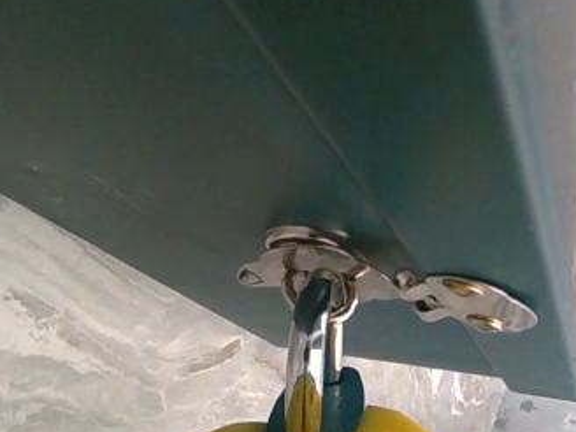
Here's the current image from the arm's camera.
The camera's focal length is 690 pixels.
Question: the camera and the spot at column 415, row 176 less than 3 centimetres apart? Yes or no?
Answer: no

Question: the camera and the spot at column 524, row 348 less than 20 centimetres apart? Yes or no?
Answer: yes

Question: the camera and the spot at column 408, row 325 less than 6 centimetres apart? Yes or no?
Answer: no

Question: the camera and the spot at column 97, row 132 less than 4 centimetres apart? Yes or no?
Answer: no

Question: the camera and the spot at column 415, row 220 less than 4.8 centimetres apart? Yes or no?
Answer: no

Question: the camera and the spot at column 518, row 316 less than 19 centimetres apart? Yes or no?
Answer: yes

